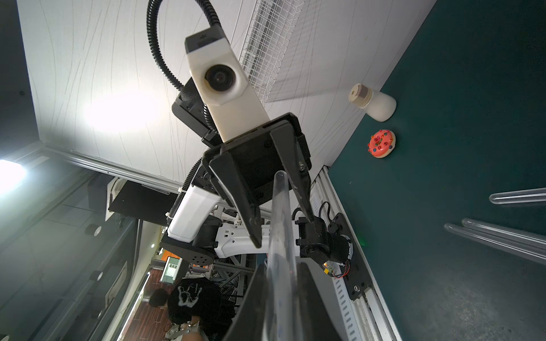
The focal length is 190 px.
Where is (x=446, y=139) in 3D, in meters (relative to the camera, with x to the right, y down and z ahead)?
(0.309, -0.046, 0.356)

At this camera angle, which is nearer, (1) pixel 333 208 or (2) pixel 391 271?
(2) pixel 391 271

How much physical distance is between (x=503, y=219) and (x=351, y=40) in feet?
1.568

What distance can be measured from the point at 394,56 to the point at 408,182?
354mm

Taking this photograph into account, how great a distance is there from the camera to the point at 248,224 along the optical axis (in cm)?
15.8

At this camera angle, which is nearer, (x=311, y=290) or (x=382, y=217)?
(x=311, y=290)

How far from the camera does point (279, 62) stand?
0.522 metres

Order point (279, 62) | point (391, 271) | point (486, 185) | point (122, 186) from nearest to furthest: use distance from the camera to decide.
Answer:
point (486, 185)
point (391, 271)
point (279, 62)
point (122, 186)

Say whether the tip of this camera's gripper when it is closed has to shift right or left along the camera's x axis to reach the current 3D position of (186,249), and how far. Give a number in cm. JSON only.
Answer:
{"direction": "left", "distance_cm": 19.9}

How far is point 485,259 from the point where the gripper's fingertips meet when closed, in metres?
0.330

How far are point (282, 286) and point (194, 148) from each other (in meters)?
0.670

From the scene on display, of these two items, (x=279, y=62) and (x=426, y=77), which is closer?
(x=426, y=77)

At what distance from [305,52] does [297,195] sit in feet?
1.597

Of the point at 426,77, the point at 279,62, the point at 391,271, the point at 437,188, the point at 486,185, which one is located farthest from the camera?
the point at 279,62

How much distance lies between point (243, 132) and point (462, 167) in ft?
1.209

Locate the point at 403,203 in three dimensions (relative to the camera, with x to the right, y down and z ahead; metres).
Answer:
(0.254, 0.072, 0.393)

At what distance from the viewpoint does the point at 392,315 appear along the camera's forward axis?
0.346 m

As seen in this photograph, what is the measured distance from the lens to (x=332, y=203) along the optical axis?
612 mm

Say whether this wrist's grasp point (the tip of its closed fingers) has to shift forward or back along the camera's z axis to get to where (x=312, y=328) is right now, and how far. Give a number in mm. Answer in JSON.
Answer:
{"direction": "back", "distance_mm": 37}

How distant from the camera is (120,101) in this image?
578 millimetres

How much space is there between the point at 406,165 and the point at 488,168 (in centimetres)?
13.4

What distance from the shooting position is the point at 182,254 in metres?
0.416

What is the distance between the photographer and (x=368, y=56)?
1.768 ft

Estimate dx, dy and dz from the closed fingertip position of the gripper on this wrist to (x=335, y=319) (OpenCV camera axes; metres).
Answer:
(0.133, 0.295, 0.369)

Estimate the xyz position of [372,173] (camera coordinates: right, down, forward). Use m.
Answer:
(0.241, 0.017, 0.498)

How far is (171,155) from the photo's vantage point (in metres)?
0.674

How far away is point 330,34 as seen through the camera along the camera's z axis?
510 mm
